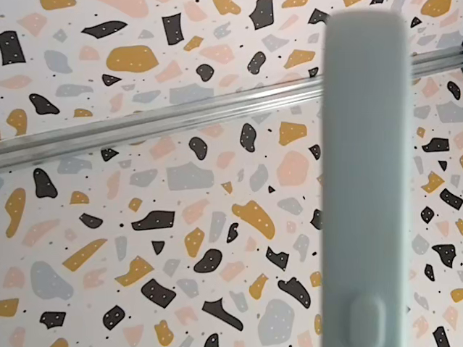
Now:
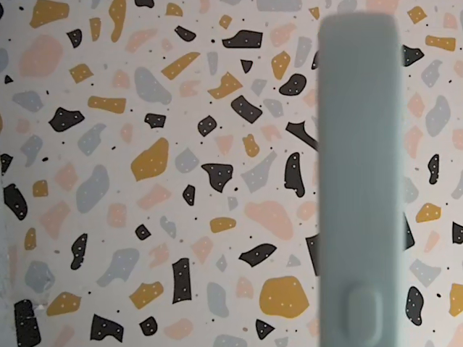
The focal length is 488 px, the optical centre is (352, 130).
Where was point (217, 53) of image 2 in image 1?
[126, 237]
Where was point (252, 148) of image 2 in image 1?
[165, 335]
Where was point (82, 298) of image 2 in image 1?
out of view
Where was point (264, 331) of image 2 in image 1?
out of view
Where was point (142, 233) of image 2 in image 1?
out of view
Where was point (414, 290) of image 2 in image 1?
out of view
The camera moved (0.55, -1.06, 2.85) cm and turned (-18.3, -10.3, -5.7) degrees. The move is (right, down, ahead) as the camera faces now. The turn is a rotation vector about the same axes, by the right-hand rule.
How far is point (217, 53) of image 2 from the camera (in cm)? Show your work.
Same point in image 1: (126, 237)
Lens distortion: small, but non-square pixels can throw off triangulation
Depth by eye ~ 72.0 cm
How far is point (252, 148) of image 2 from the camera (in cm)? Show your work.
Same point in image 1: (165, 335)
Lens distortion: small, but non-square pixels can throw off triangulation
Depth by eye ~ 70.4 cm
